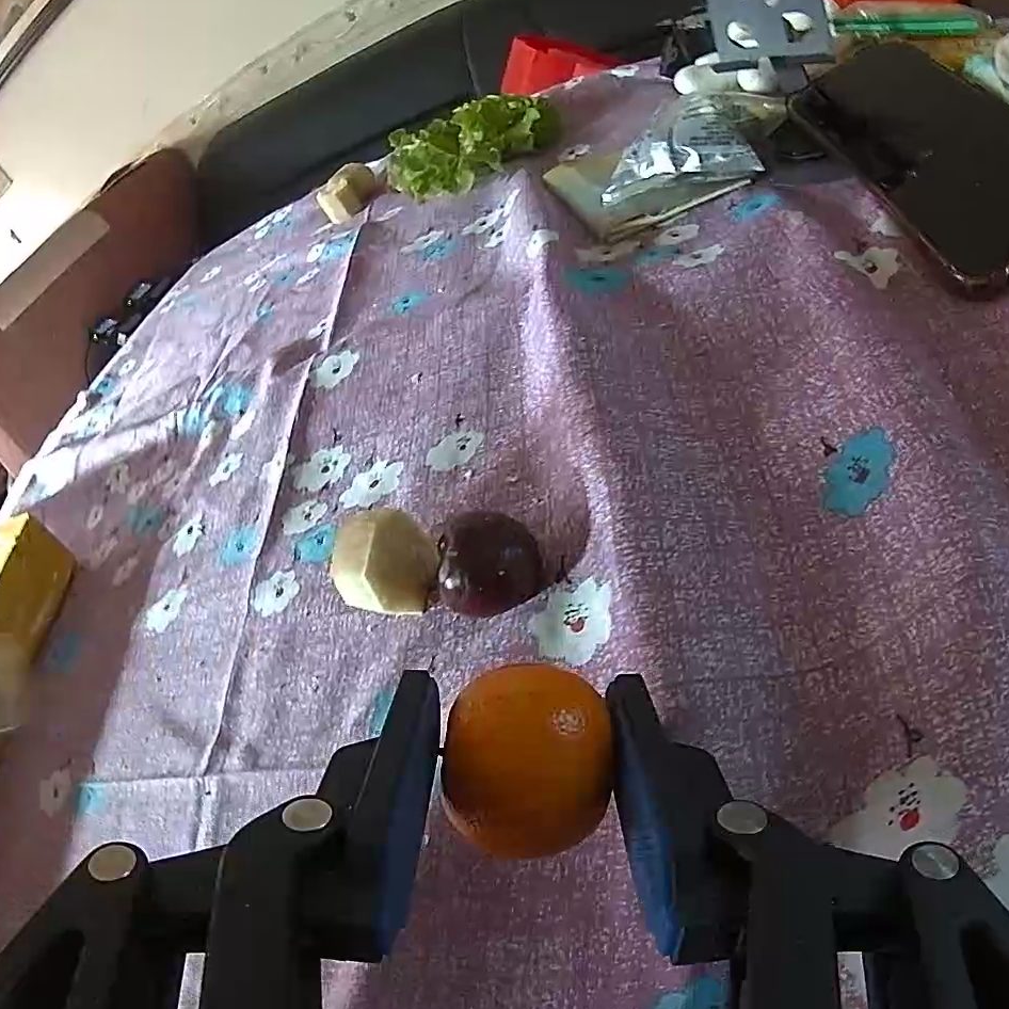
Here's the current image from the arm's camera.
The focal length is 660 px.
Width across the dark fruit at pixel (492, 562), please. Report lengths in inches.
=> Close to 1.0 in.
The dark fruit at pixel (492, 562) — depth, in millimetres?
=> Depth: 164 mm.
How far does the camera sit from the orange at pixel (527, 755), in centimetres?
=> About 10.0 cm from the camera.
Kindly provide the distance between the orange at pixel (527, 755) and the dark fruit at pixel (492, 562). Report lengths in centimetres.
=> Looks like 7.0 cm.
